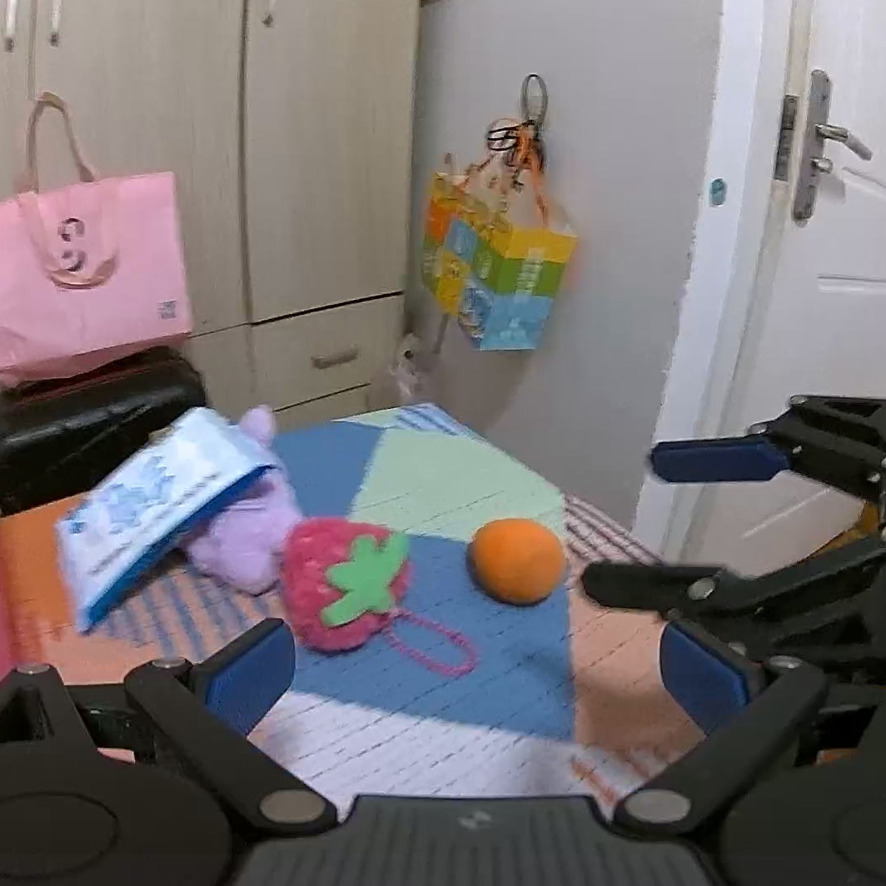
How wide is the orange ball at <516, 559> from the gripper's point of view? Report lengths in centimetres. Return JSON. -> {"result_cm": 4.6}
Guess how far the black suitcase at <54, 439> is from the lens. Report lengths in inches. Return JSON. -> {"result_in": 27.2}
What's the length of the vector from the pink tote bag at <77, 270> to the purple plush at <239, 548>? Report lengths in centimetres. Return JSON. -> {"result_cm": 68.1}
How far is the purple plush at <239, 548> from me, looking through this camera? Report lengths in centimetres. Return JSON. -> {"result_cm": 28.5}
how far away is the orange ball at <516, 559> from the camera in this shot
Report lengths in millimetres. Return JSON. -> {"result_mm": 290}
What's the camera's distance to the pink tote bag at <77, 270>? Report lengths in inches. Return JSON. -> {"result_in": 27.6}
